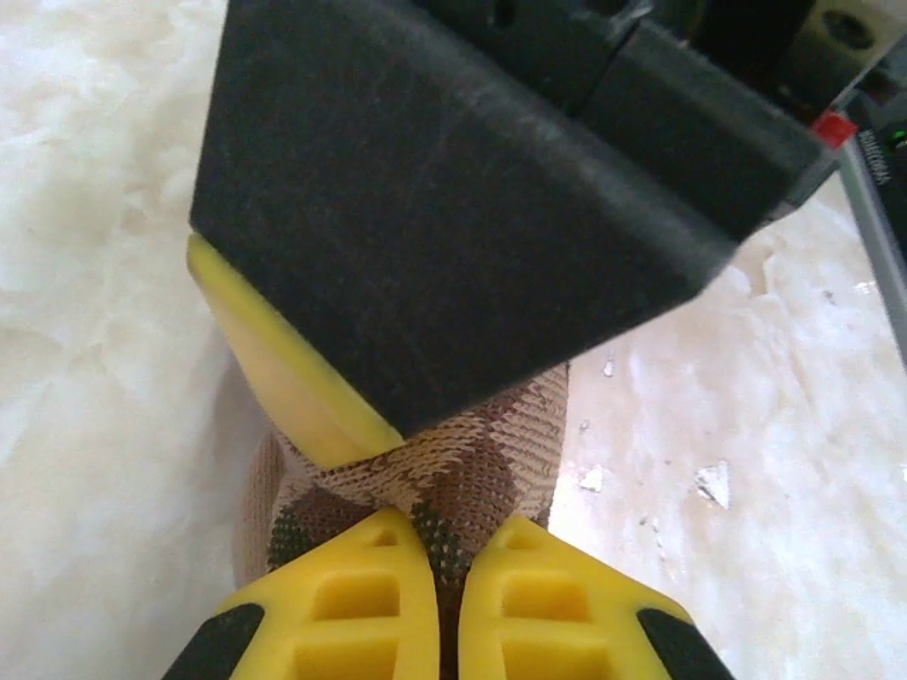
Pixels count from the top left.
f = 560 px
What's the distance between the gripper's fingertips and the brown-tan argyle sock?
~2.0 cm
